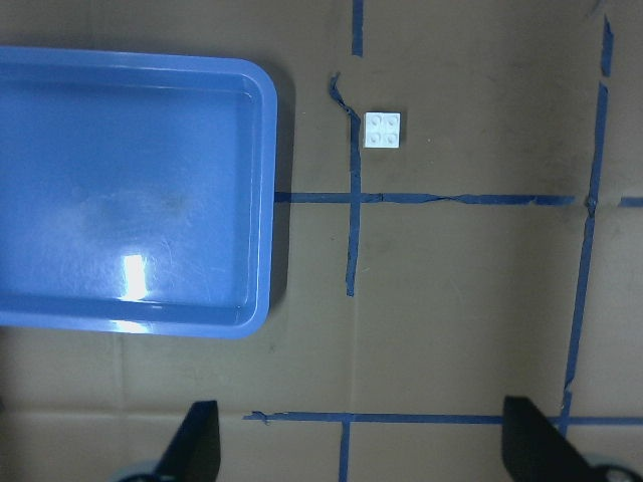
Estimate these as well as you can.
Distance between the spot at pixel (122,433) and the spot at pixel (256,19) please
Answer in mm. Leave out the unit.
460
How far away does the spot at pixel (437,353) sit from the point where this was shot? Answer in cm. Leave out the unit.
50
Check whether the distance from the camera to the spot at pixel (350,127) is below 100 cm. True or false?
true
